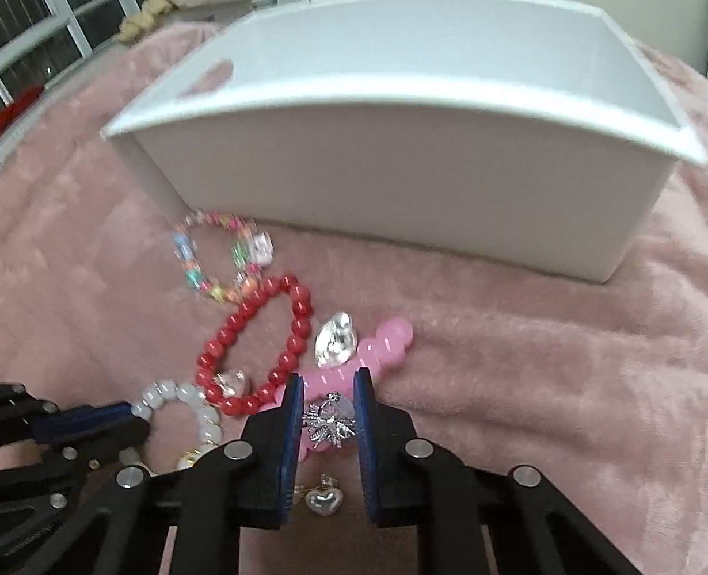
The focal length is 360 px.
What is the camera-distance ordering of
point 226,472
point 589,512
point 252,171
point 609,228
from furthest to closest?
point 252,171 > point 609,228 > point 589,512 > point 226,472

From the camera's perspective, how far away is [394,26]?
210mm

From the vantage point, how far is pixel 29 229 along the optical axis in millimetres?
256

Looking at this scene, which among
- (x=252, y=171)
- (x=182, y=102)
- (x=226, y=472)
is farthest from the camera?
(x=252, y=171)

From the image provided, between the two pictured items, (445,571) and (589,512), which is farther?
(589,512)

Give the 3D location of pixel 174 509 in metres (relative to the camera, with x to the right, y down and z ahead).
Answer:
(-0.038, 0.048, 0.057)

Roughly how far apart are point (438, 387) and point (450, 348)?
0.72 inches

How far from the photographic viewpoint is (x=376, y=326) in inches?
6.34

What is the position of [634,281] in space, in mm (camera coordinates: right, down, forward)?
(143, -4, 138)

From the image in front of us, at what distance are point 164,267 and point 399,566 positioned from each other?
214mm

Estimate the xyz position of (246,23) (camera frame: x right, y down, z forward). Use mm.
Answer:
(-88, -231, 234)

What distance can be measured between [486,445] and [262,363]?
0.111 meters

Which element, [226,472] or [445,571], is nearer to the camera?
[445,571]

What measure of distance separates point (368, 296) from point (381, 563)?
0.119m

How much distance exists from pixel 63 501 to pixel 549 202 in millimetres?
218

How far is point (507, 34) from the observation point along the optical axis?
0.602 feet

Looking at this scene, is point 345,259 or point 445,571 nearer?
point 445,571

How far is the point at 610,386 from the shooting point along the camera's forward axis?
0.377ft

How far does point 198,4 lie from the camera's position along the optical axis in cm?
110.3

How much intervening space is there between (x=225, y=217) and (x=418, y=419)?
17.3 centimetres

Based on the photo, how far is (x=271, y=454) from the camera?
7.6cm

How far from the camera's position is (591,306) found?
0.140 meters

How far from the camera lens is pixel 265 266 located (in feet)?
0.648
